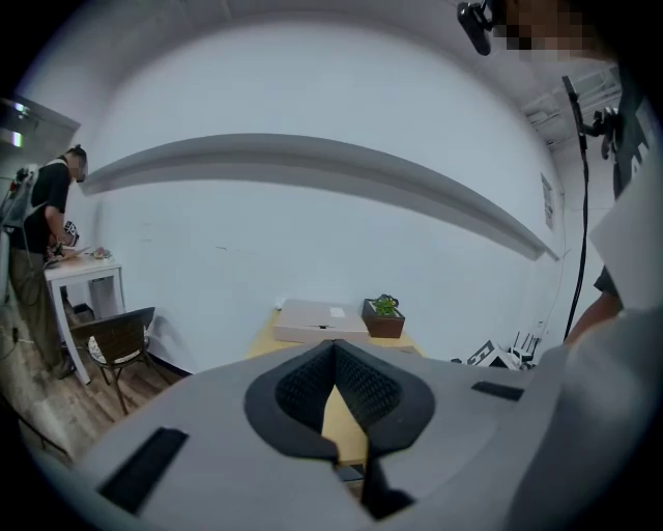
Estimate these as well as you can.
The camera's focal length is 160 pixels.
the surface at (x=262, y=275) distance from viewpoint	27.8in
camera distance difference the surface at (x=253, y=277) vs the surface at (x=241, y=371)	25.2in
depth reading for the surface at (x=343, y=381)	3.6in
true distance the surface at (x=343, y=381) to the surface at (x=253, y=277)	28.6in
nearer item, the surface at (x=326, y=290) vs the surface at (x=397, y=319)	the surface at (x=397, y=319)
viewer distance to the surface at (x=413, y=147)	21.4in
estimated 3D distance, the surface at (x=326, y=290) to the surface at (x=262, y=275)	12.5in
